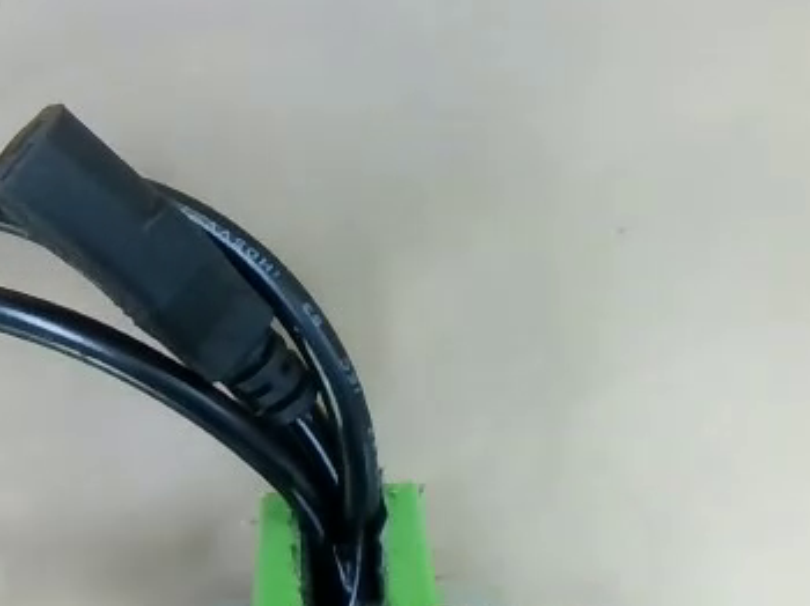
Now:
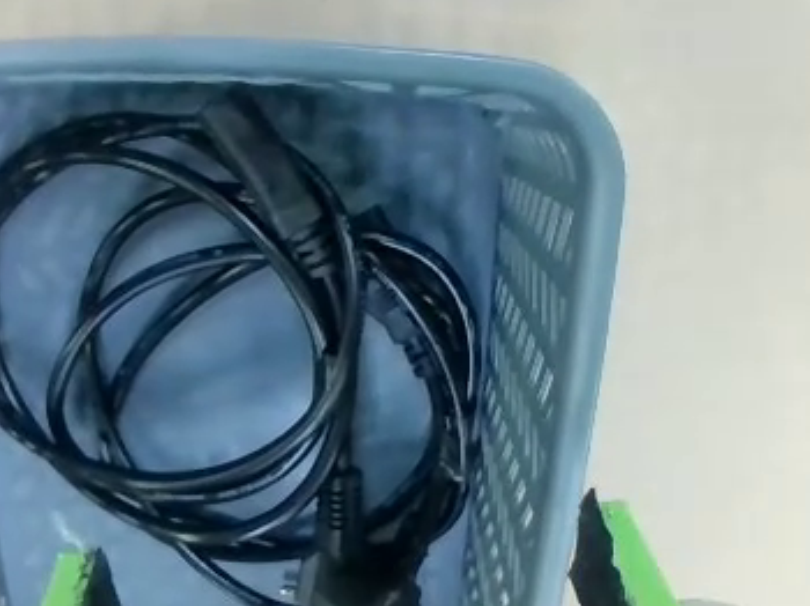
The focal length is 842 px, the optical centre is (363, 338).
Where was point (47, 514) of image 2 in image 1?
out of view
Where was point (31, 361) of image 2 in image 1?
out of view
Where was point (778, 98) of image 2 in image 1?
out of view
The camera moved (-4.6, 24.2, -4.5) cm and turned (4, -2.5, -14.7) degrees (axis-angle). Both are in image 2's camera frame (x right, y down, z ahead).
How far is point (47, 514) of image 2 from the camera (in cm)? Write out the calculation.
In image 1: out of view, so can't triangulate
Depth by eye ≈ 33.6 cm
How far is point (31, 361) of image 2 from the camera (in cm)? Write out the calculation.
In image 1: out of view, so can't triangulate
Depth by eye ≈ 31.3 cm
